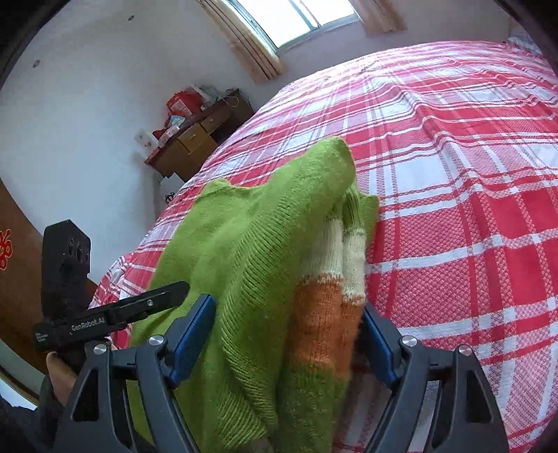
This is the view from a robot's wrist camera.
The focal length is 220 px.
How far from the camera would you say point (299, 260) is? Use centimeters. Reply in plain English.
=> Roughly 9.5 centimetres from the viewpoint.
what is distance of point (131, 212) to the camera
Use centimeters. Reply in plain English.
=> Close to 157.1 centimetres.
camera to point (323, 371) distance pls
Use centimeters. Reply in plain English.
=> About 7.6 centimetres.
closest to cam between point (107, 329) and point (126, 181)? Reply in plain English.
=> I'd say point (107, 329).
